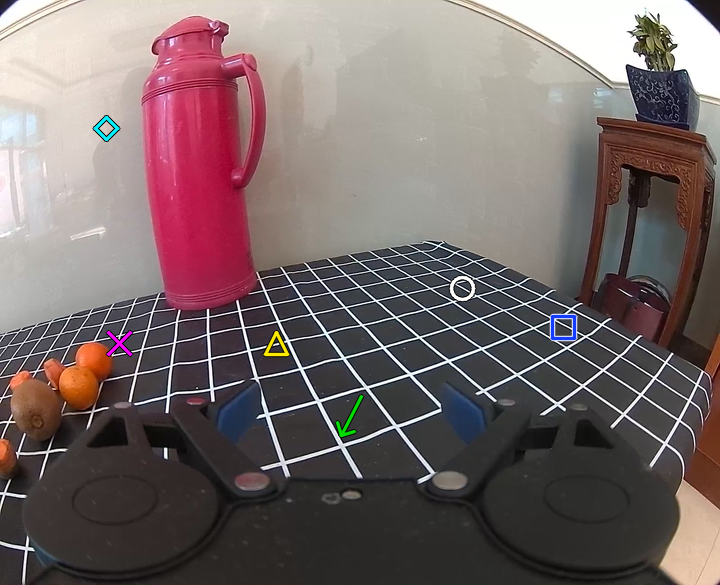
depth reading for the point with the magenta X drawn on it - 12.3 inches.
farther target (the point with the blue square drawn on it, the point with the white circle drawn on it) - The point with the white circle drawn on it.
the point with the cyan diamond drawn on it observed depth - 13.5 inches.
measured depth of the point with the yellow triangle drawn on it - 12.3 inches.
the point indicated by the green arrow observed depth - 8.1 inches.
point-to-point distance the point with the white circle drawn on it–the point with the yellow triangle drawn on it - 9.7 inches.
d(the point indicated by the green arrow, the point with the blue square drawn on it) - 10.3 inches.
